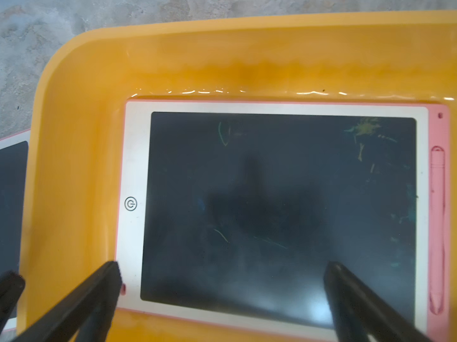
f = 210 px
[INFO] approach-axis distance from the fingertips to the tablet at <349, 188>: 80 mm
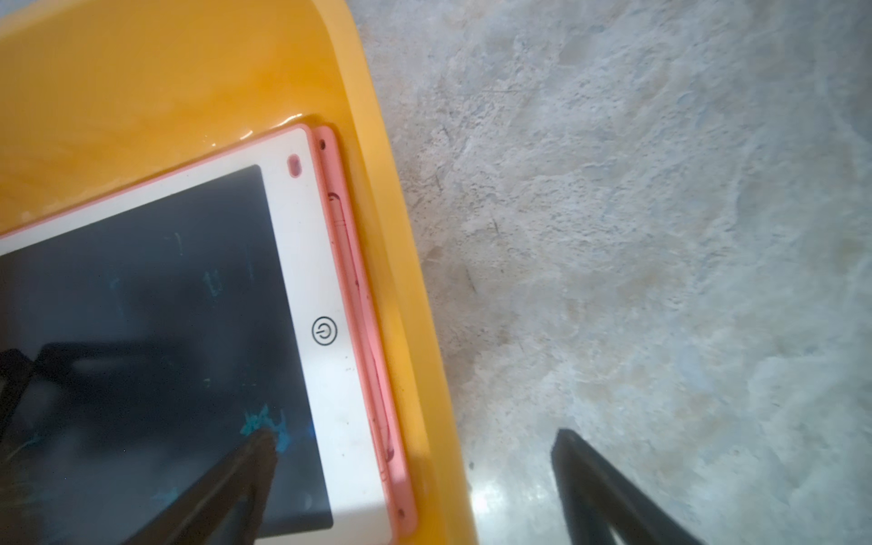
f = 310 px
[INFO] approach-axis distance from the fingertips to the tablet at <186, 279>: 63 mm
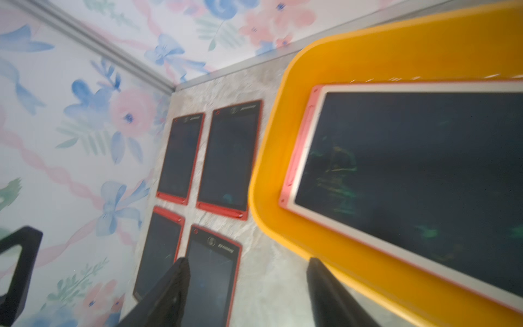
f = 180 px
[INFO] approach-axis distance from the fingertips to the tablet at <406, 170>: 119 mm
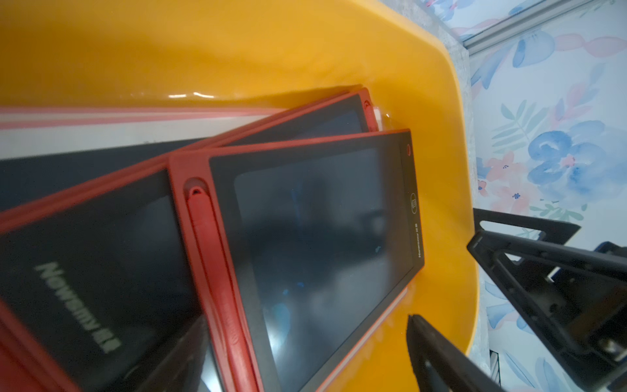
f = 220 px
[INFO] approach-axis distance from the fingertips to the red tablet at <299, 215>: 49 mm
